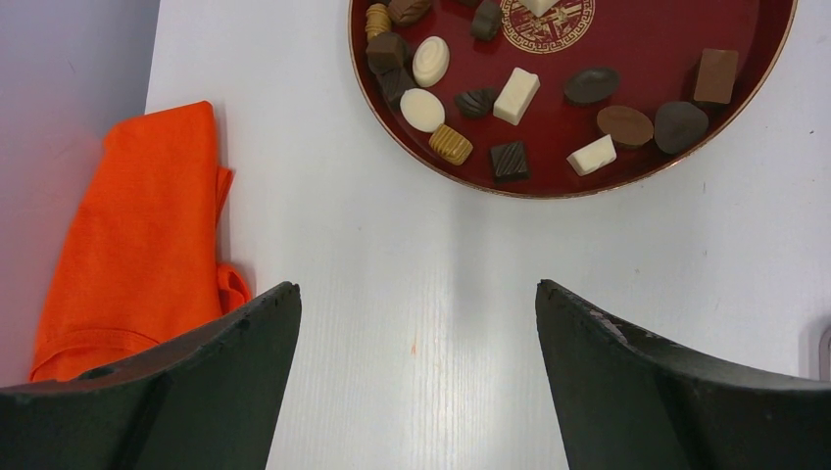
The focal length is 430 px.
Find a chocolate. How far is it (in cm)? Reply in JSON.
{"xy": [682, 121], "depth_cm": 27.0}
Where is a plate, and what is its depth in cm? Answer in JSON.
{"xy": [645, 38], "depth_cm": 30.0}
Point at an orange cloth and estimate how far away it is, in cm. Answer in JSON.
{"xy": [139, 288], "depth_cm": 35.5}
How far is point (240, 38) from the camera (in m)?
0.386
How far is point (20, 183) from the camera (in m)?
0.337
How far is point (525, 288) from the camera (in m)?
0.301
